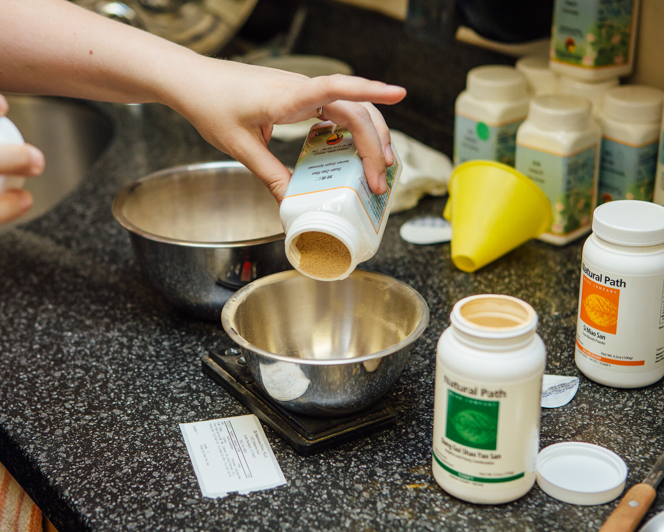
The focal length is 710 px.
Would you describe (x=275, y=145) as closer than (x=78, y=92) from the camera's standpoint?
No

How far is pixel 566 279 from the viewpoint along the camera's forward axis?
0.95m

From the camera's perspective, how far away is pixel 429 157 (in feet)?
4.00

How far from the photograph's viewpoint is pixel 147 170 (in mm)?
1310

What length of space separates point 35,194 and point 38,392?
1.03 meters

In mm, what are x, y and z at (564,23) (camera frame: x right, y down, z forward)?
(325, -338, 993)

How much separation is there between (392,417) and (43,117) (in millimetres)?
1338

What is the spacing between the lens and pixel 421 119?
1.39 metres

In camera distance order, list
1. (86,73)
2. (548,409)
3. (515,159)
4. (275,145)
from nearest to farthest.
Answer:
(548,409), (86,73), (515,159), (275,145)

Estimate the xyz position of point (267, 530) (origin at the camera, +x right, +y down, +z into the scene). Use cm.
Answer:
(-5, 22, 59)

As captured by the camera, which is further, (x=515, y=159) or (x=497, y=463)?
(x=515, y=159)

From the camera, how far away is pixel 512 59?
1182 mm

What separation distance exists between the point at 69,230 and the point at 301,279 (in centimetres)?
56

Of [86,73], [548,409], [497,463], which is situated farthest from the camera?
[86,73]

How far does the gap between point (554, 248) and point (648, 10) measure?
0.36 meters

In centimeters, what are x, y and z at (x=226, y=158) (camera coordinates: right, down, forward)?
(-21, -21, 140)

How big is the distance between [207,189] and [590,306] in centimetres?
53

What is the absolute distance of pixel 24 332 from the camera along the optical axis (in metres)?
0.90

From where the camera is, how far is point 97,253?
109cm

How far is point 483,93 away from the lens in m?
1.04

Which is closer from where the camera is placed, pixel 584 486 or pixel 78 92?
pixel 584 486

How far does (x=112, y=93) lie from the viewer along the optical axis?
0.87 meters

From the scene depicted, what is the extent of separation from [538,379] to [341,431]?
0.21m
